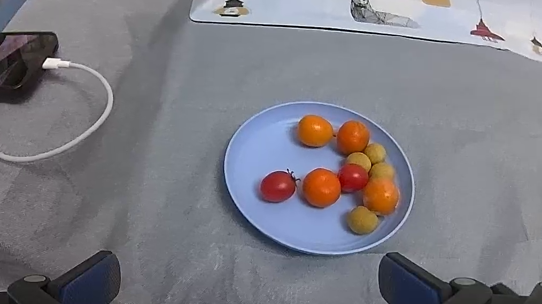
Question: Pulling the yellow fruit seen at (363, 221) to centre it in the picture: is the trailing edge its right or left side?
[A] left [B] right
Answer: [B]

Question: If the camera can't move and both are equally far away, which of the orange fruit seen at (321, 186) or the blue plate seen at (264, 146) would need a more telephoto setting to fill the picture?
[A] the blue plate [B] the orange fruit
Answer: [B]

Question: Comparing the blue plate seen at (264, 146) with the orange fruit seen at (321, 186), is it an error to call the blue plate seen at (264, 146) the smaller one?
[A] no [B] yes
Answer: [B]

